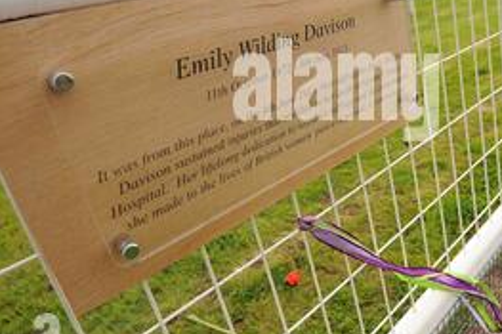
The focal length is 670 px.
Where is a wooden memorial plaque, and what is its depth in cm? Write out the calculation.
Position in the image: (161, 113)
Edges: (4, 178), (405, 14)
Apparent size = √((405 − 4)² + (178 − 14)²) = 433 px
Actual size ≈ 55.4 cm
Depth = focal length × actual size ÷ apparent size = 670 × 55.4 ÷ 433 = 85.7 cm
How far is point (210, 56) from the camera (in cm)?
91.6
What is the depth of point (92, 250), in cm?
83.3
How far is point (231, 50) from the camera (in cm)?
94.0
